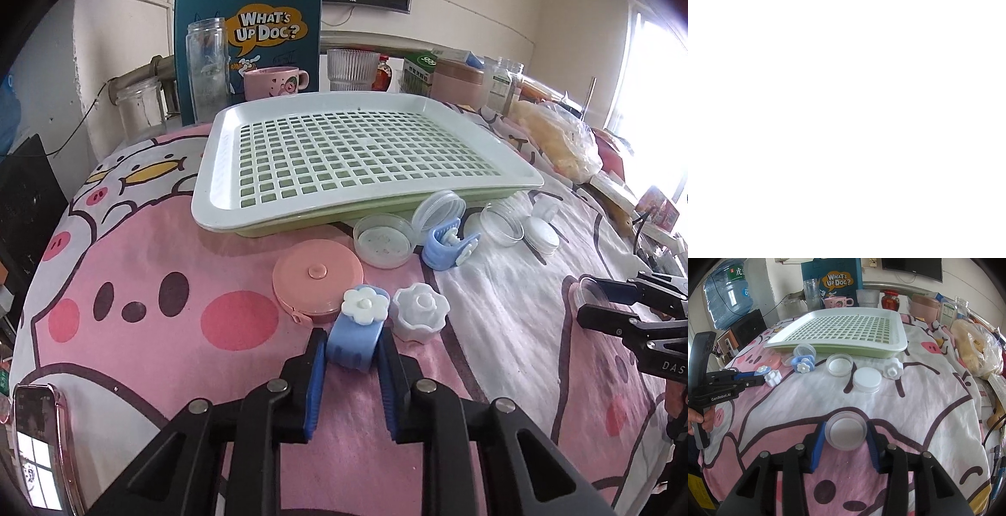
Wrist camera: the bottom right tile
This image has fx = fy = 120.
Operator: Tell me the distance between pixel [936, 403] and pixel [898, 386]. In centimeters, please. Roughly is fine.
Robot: Around 6 centimeters.
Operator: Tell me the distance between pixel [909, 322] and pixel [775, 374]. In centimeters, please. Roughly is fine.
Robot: Around 36 centimeters.
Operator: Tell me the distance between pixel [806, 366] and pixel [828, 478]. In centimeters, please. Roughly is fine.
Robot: Around 15 centimeters.
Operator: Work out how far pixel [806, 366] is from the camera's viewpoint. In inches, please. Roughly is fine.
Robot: Around 7 inches.
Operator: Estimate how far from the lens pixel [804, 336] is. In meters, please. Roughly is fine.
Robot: Around 0.26 meters.
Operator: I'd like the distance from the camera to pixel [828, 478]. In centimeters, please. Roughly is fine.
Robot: Around 9 centimeters.
